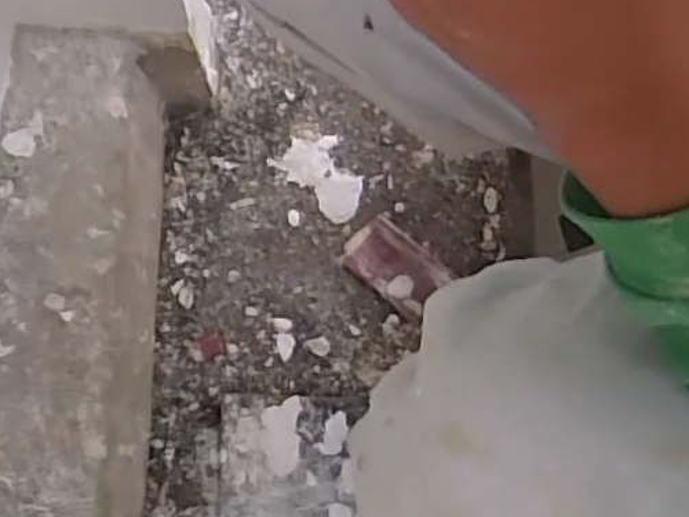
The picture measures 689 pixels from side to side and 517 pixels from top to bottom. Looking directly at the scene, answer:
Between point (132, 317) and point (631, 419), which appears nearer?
point (631, 419)

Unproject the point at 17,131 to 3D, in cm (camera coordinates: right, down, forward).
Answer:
(-35.1, -13.6, 80.2)

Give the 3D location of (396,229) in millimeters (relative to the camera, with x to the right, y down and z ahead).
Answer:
(57, -36, 986)

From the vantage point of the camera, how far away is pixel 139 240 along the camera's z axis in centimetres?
90.3

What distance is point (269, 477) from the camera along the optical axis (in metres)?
0.87

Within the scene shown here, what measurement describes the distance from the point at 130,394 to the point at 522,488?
64.6 cm

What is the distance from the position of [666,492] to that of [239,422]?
63.3cm

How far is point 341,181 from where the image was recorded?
101.9 cm

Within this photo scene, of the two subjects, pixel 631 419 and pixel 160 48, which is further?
pixel 160 48

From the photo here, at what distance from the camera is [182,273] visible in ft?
3.20

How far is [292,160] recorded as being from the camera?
1031 millimetres

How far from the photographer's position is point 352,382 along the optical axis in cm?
94.6

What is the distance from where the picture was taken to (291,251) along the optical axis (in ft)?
3.28

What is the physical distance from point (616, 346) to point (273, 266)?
2.276 feet

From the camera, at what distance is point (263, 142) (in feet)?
3.40

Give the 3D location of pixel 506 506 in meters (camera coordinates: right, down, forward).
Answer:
(0.053, 0.085, 0.288)

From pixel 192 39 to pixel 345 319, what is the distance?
14.86 inches

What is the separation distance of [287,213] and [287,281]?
0.297 feet

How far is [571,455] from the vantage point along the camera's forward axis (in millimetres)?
295

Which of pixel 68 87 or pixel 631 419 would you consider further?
pixel 68 87

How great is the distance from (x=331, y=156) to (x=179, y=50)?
0.816 feet
